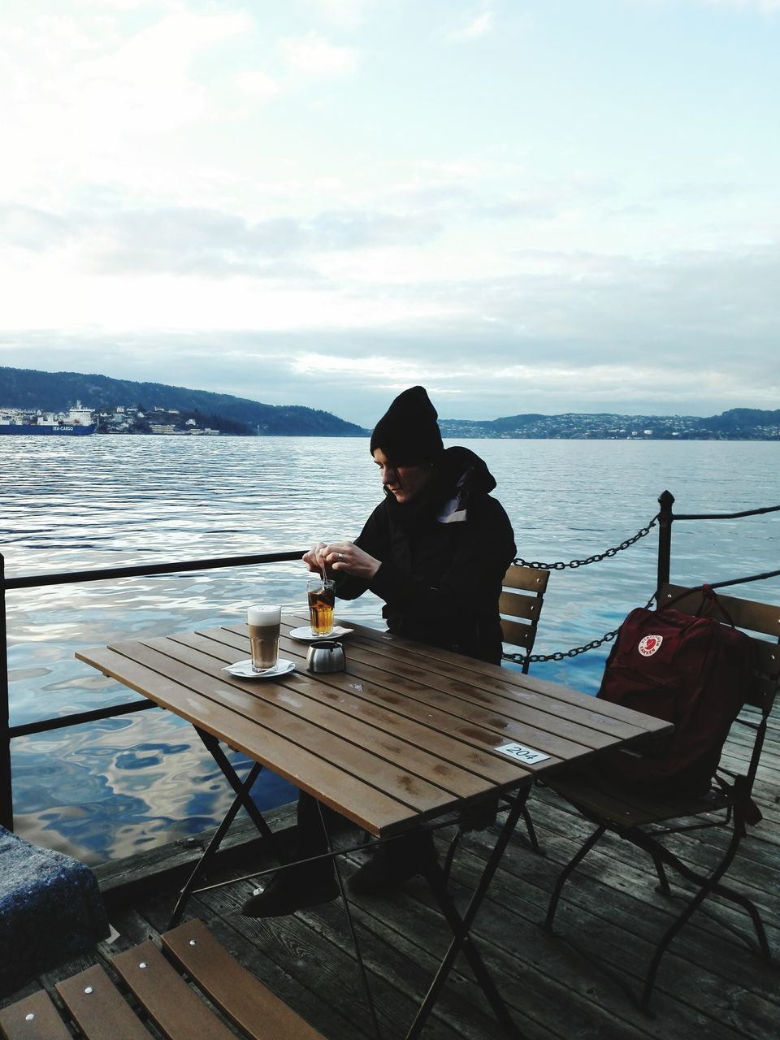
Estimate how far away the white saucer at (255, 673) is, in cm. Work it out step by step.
Edges: (224, 669), (295, 668)
Actual size: about 20.5 cm
Size in pixels = sqrt((295 - 224)^2 + (669 - 668)^2) = 71 px
Focal length: about 760 px
Depth = focal length * actual size / size in pixels = 760 * 20.5 / 71 = 219.4 cm
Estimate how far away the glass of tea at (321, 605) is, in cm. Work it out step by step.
Edges: (323, 572), (326, 637)
Actual size: about 21.0 cm
Size in pixels = sqrt((326 - 323)^2 + (637 - 572)^2) = 65 px
Depth = focal length * actual size / size in pixels = 760 * 21.0 / 65 = 245.5 cm
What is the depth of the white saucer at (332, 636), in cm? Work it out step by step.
Edges: (289, 635), (353, 631)
Actual size: about 22.0 cm
Size in pixels = sqrt((353 - 289)^2 + (635 - 631)^2) = 64 px
Depth = focal length * actual size / size in pixels = 760 * 22.0 / 64 = 261.2 cm
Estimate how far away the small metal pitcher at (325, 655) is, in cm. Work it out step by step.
Edges: (306, 658), (345, 658)
Actual size: about 11.5 cm
Size in pixels = 345 - 306 = 39 px
Depth = focal length * actual size / size in pixels = 760 * 11.5 / 39 = 224.1 cm
